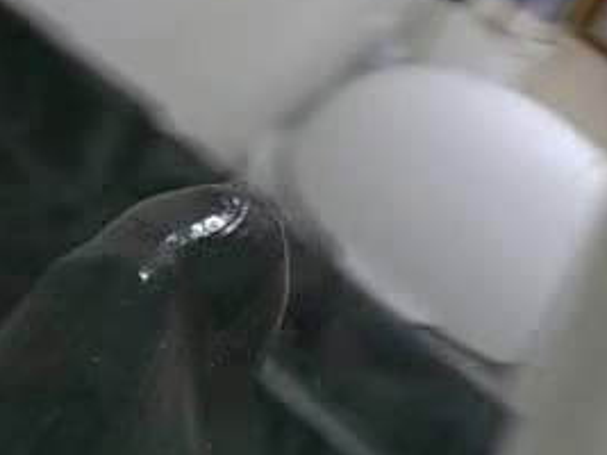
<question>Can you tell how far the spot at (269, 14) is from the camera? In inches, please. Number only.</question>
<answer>37.1</answer>
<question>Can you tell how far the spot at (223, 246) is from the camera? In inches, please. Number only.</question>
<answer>3.5</answer>
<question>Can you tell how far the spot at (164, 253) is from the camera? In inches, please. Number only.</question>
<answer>3.1</answer>
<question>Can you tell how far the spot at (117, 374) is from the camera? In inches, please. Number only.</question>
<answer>2.7</answer>
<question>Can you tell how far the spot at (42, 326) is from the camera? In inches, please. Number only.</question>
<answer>2.8</answer>
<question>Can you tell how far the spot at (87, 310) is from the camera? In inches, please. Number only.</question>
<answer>2.8</answer>
